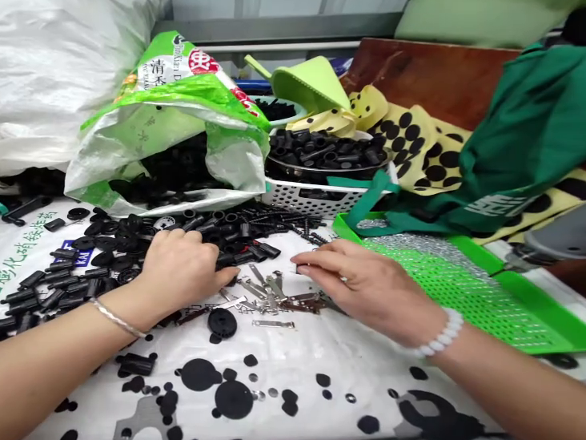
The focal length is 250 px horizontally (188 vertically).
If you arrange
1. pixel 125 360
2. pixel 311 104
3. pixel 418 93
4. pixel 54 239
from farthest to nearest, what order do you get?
pixel 311 104
pixel 418 93
pixel 54 239
pixel 125 360

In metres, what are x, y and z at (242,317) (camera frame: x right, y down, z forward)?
(-0.055, 0.150, 0.284)

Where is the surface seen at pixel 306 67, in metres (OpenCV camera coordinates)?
(0.020, -0.393, 0.533)

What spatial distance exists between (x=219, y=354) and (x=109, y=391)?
11.1cm

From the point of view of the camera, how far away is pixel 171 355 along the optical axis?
0.228 metres

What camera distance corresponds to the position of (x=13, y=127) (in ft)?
0.931

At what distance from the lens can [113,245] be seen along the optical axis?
0.308 meters

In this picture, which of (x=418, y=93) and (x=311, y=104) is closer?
(x=418, y=93)

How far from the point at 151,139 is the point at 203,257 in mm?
223

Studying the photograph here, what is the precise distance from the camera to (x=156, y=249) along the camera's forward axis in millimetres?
226

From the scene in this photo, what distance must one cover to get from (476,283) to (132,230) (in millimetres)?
467

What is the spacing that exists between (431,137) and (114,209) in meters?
0.512

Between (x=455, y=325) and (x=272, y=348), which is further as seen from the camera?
(x=272, y=348)

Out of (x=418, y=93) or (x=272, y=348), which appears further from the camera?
(x=418, y=93)

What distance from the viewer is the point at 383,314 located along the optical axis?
8.85 inches

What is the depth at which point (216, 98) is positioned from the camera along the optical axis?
0.269 meters

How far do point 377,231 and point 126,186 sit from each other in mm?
411

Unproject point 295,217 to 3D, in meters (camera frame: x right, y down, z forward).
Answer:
(0.001, -0.004, 0.436)

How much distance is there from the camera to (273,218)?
0.425 m

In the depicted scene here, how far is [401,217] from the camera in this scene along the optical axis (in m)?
0.463

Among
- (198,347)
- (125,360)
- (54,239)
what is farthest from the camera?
(54,239)

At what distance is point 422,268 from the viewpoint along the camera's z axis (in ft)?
1.352

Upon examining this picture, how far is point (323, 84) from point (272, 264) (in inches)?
18.41
